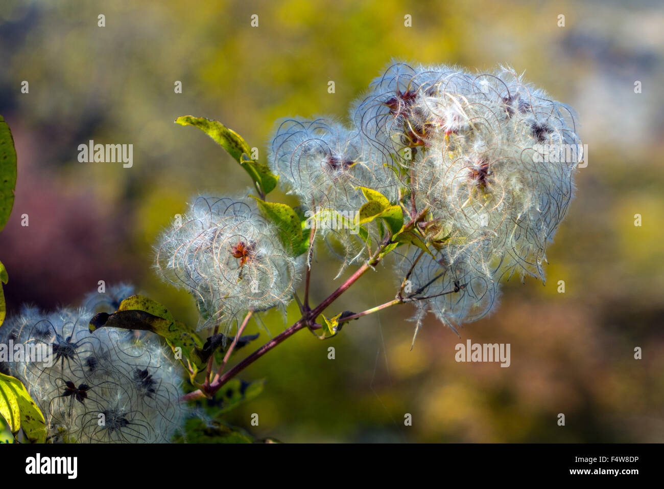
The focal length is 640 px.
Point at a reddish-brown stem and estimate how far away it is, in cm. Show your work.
Position in the image: (234, 343)
Endpoints: (215, 379), (251, 311)
Apparent span = sqrt((251 - 215)^2 + (379 - 311)^2) = 77 px
Real span ≈ 2.5 cm
Distance from the camera = focal length * real span / apparent span = 640 * 2.5 / 77 = 20.8 cm
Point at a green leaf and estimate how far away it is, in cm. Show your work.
Position in the image: (159, 326)
Endpoints: (99, 312), (209, 355)
Apparent span = sqrt((209 - 99)^2 + (355 - 312)^2) = 118 px
Real span ≈ 3.6 cm
Distance from the camera = focal length * real span / apparent span = 640 * 3.6 / 118 = 19.5 cm
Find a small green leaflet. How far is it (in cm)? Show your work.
Position in the image: (234, 149)
Endpoints: (182, 115), (276, 185)
Apparent span = sqrt((276 - 182)^2 + (185 - 115)^2) = 117 px
Real span ≈ 3.7 cm
Distance from the camera = focal length * real span / apparent span = 640 * 3.7 / 117 = 20.2 cm
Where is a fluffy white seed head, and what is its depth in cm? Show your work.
Position in the image: (226, 259)
Endpoints: (170, 227), (291, 296)
Apparent span = sqrt((291 - 170)^2 + (296 - 227)^2) = 139 px
Real span ≈ 4.4 cm
Distance from the camera = focal length * real span / apparent span = 640 * 4.4 / 139 = 20.3 cm
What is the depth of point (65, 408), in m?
0.198
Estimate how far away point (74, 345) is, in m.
0.201
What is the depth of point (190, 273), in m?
0.200
